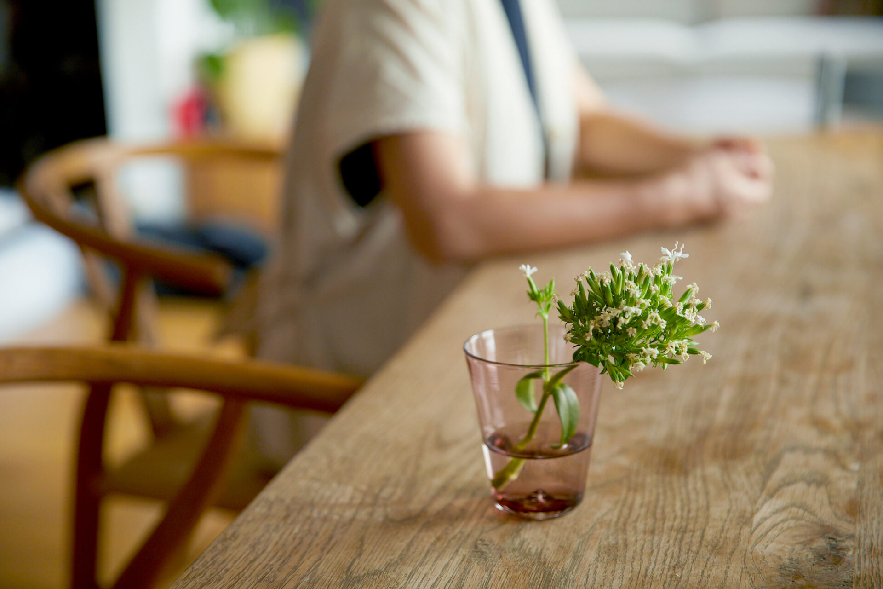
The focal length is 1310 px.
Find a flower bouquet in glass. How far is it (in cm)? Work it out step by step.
Position in the image: (573, 373)
Edge pixels: (491, 485), (682, 246)
Apparent span = √((682 − 491)² + (485 − 246)²) = 306 px
Real span ≈ 17.0 cm
Depth = focal length × real span ÷ apparent span = 1310 × 17.0 ÷ 306 = 72.8 cm
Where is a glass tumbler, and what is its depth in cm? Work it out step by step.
Position in the image: (540, 430)
Edge pixels: (518, 326), (548, 516)
Apparent span = √((548 − 518)² + (516 − 326)²) = 192 px
Real span ≈ 10.9 cm
Depth = focal length × real span ÷ apparent span = 1310 × 10.9 ÷ 192 = 74.4 cm
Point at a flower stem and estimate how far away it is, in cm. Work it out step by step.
Position in the image: (531, 428)
Edge pixels: (501, 488), (547, 315)
Apparent span = √((547 − 501)² + (488 − 315)²) = 179 px
Real span ≈ 10.1 cm
Depth = focal length × real span ÷ apparent span = 1310 × 10.1 ÷ 179 = 73.9 cm
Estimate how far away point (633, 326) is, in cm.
67.8
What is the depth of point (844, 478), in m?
0.777
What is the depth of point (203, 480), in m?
1.013
